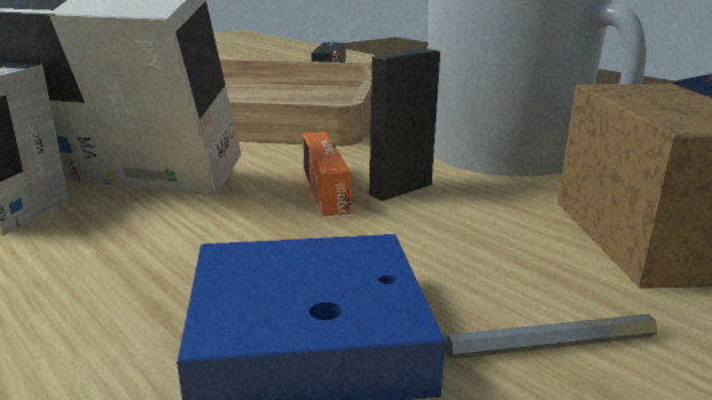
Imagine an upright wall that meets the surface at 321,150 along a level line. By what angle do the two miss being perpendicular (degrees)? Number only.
1

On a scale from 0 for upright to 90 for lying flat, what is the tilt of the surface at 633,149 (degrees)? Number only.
0

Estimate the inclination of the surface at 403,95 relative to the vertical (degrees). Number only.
0

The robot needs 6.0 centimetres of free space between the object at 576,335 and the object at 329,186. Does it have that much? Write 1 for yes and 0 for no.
1

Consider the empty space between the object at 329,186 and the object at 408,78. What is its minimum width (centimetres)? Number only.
1.3

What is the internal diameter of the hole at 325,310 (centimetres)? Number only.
0.9

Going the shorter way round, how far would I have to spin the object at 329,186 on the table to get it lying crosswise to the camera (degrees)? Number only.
78

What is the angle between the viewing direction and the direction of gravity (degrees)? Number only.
68

